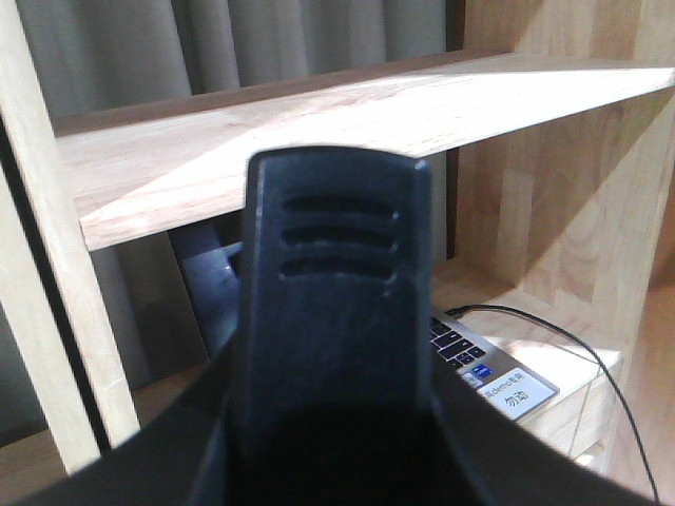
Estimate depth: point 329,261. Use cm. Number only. 8.7
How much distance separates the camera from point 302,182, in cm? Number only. 8.7
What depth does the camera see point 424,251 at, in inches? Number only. 3.5
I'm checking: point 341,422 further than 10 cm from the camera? no
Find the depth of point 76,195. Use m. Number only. 0.285
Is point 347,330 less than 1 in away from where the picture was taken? no
